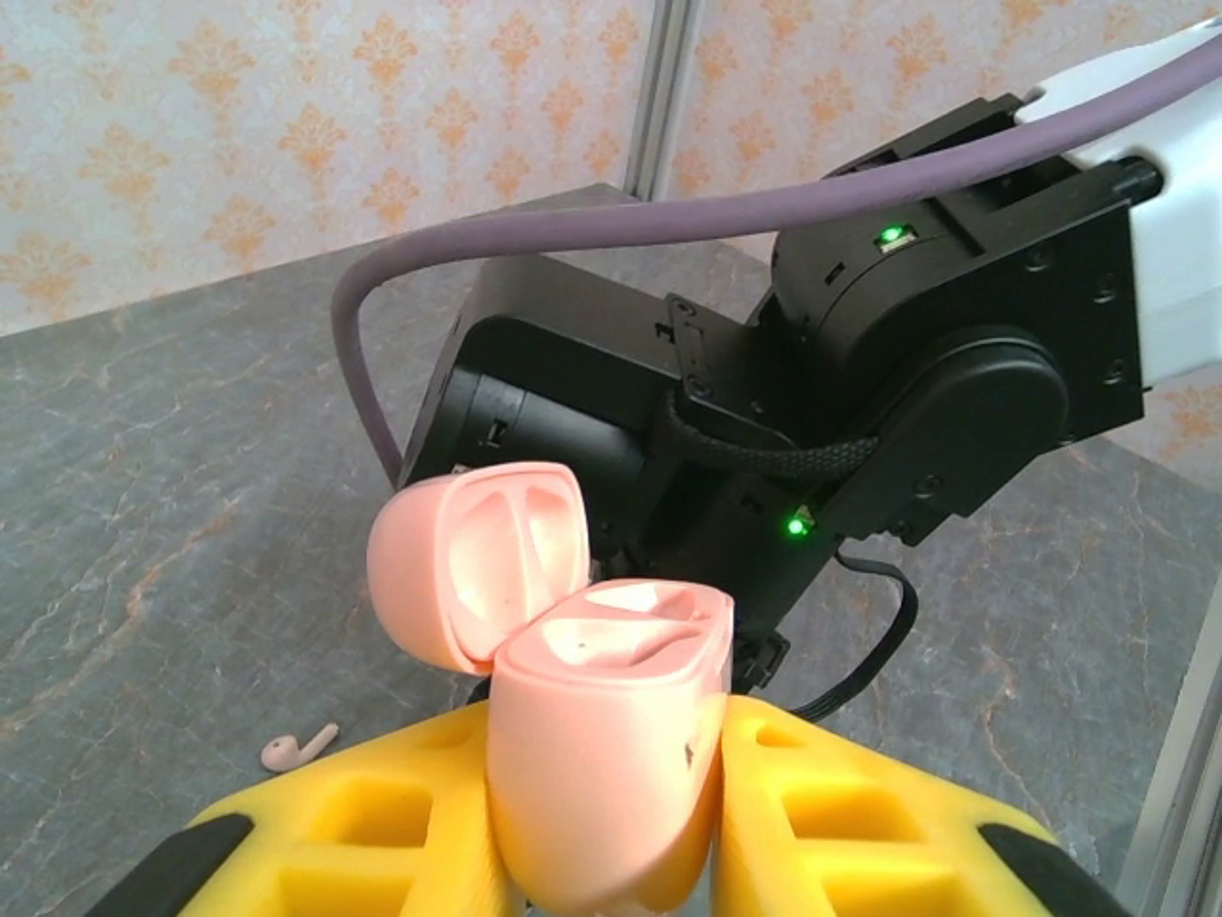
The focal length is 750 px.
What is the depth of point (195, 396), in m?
0.501
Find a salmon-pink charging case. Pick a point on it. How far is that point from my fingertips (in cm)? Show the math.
Where the fingertips would meet: at (611, 738), depth ≈ 9.4 cm
Salmon-pink charging case: at (489, 577), depth ≈ 8.1 cm
Forward = object depth − fingertip depth = 8.1 − 9.4 = -1.3 cm
Right of the fingertips ≈ -1.3 cm
Down from the fingertips ≈ -2.2 cm
Total distance = √(forward² + right² + down²) = √((-1.3)² + (-1.3)² + (-2.2)²) = 2.9 cm
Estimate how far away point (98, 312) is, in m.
0.556
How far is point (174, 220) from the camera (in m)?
0.570
